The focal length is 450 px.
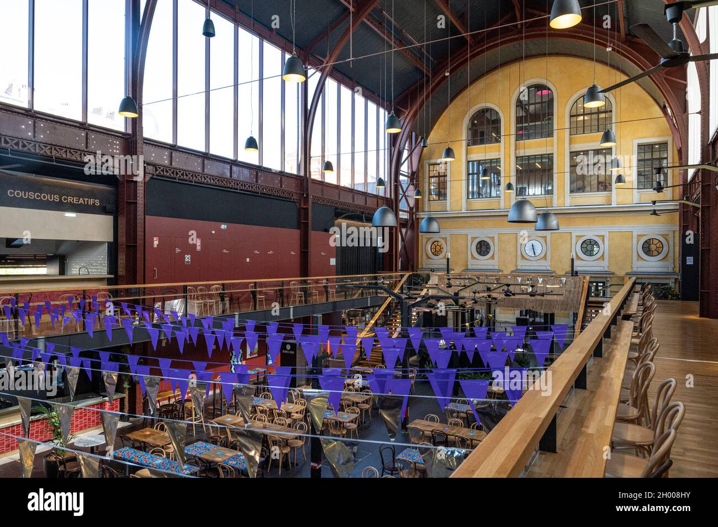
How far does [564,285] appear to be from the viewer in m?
13.6

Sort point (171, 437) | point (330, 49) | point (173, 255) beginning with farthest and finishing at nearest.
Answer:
1. point (330, 49)
2. point (173, 255)
3. point (171, 437)

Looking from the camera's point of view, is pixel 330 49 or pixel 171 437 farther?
pixel 330 49

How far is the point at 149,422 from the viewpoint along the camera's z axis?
1035 centimetres

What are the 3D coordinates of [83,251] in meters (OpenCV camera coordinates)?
(-6.67, -0.29, 10.98)

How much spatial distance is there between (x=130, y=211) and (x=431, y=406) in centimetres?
910

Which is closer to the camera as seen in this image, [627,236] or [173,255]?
[173,255]

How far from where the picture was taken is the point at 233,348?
13805 mm

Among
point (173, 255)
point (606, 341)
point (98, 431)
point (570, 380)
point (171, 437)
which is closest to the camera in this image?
point (570, 380)

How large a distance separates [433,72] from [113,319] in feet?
61.1

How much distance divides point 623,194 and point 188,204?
60.5ft

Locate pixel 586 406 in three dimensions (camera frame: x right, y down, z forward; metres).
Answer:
(1.50, 0.95, 3.00)

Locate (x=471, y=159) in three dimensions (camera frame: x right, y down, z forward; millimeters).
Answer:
(5950, -5511, 24047)

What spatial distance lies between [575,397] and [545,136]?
21.9m

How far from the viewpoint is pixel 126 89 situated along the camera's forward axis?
11148mm

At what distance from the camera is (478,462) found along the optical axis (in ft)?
4.33

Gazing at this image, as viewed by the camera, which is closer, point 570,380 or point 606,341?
point 570,380

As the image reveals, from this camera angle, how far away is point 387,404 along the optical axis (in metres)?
4.78

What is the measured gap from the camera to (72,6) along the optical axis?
402 inches

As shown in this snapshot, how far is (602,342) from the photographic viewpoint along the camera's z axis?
5223 mm

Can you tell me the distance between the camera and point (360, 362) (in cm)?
1401

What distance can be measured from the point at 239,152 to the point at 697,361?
12.7 metres

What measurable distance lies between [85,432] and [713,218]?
51.2 feet
